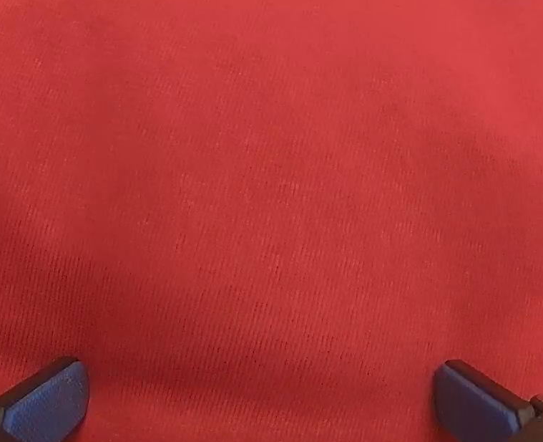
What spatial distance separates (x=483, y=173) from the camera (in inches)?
5.85

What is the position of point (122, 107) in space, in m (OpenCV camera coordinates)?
(-0.041, -0.031, 0.141)

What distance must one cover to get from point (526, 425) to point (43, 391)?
9.3 centimetres

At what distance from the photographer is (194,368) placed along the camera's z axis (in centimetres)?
13.1

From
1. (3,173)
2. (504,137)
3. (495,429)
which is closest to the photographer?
(495,429)

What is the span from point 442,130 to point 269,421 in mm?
96

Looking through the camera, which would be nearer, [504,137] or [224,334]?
[224,334]

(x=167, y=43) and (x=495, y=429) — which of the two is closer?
(x=495, y=429)

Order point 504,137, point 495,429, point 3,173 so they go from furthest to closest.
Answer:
point 504,137 → point 3,173 → point 495,429

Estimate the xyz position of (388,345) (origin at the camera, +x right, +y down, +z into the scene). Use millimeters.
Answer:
(31, 33, 137)

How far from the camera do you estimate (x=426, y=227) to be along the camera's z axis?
14.3cm

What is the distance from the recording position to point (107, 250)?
13.0 centimetres

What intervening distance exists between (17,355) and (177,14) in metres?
0.11

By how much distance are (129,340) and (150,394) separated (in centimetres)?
1.5

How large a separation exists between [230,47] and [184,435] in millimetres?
109

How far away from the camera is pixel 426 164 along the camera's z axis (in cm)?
14.8

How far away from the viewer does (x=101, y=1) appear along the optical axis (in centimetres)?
14.9

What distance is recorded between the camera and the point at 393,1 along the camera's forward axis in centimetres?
17.0

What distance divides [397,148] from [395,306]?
0.04 meters

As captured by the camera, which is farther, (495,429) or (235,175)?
(235,175)

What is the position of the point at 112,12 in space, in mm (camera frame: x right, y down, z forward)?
(-48, -63, 149)

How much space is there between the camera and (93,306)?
0.425 feet

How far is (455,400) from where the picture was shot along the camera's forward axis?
0.390ft
